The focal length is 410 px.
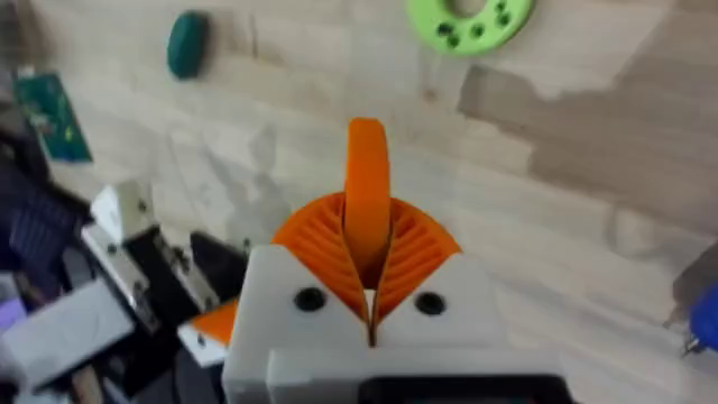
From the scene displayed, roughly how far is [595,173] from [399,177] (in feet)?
0.54

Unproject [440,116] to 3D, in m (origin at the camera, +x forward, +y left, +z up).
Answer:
(0.353, -0.066, 0.069)

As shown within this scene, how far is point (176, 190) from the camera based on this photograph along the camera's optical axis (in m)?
0.59

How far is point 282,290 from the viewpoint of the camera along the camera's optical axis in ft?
0.45

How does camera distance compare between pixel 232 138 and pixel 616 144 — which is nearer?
pixel 616 144

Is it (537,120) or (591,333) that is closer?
(537,120)

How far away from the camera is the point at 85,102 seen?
63.5cm

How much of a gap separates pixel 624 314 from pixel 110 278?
44.2 cm

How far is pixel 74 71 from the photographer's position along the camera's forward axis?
2.029 feet

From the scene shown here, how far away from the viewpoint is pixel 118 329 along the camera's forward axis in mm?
368

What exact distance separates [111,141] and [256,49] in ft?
1.17

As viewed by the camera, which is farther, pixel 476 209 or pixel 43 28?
pixel 43 28

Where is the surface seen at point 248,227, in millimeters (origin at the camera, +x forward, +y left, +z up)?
(539, 151, -41)

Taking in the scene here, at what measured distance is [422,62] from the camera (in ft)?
1.13

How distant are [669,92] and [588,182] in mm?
78

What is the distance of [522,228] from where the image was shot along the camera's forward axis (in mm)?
350

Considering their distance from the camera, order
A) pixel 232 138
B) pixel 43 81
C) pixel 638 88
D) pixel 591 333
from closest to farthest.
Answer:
1. pixel 638 88
2. pixel 591 333
3. pixel 232 138
4. pixel 43 81

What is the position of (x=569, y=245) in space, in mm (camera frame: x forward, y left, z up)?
(334, -168, -40)

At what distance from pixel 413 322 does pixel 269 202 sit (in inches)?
15.71

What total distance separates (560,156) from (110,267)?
1.273 feet

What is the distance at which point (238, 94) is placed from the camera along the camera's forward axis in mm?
464

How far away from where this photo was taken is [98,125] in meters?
0.64

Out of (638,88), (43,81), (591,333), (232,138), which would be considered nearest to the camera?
(638,88)
